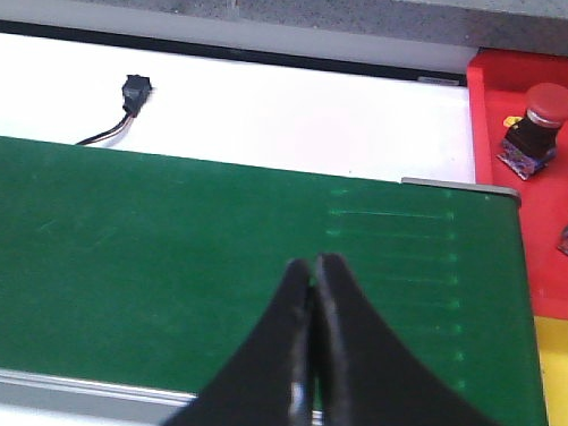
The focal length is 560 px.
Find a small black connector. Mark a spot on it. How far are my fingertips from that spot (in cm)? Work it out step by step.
Where the fingertips would meet: pixel (323, 302), depth ≈ 11.7 cm
Small black connector: pixel (137, 87), depth ≈ 49.4 cm
Forward = object depth − fingertip depth = 49.4 − 11.7 = 37.7 cm
Right of the fingertips ≈ -15.5 cm
Down from the fingertips ≈ -8.6 cm
Straight-line distance = √(forward² + right² + down²) = √(37.7² + (-15.5)² + (-8.6)²) = 41.7 cm
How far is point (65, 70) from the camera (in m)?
0.52
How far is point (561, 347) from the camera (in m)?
0.37
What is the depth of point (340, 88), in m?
0.52
